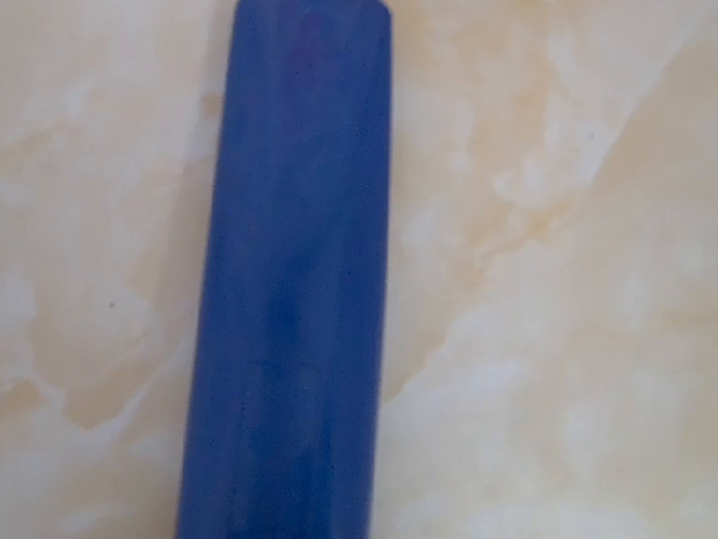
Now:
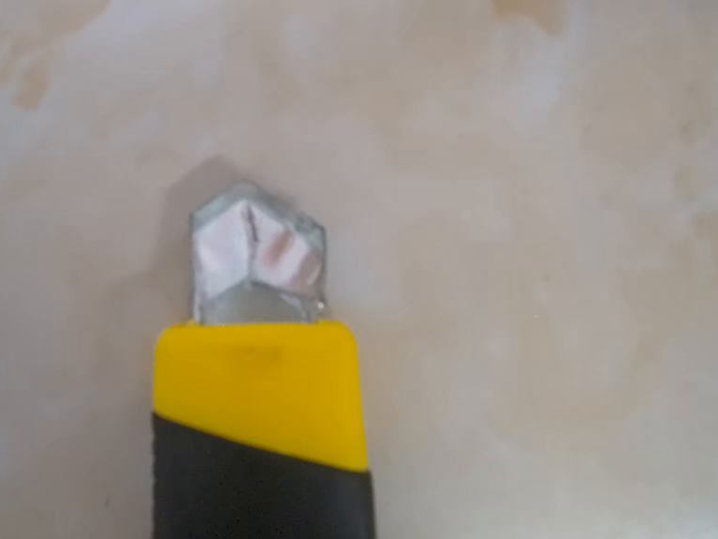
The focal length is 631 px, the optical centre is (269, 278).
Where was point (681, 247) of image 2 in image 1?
out of view
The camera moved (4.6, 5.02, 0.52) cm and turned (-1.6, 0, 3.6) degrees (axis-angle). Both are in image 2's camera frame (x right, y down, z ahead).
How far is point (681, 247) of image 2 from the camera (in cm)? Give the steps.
Same point in image 1: out of view, so can't triangulate
Depth ≈ 9.8 cm
